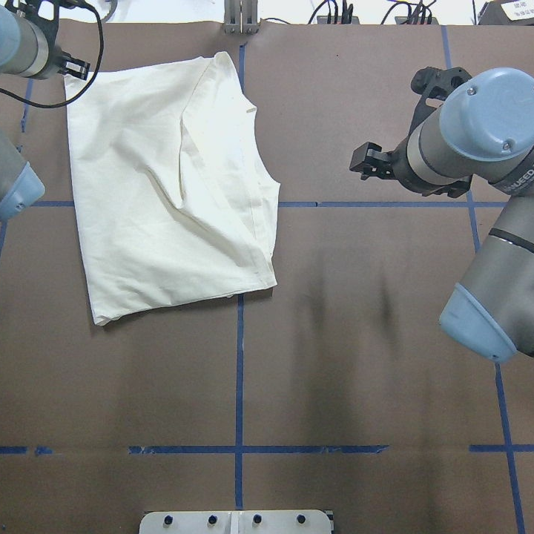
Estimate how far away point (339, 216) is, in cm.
89.1
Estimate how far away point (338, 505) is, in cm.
73.3
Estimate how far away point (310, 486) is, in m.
0.738
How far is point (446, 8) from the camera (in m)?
1.203
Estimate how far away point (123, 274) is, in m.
0.826
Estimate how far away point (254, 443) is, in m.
0.760
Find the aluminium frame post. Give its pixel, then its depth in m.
(240, 16), 0.990 m
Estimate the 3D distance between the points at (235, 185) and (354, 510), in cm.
54.2
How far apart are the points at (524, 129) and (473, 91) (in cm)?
5.2
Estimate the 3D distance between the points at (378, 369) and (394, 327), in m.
0.074
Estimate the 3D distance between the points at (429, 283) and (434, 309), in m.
0.048
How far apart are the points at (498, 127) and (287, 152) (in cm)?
53.7
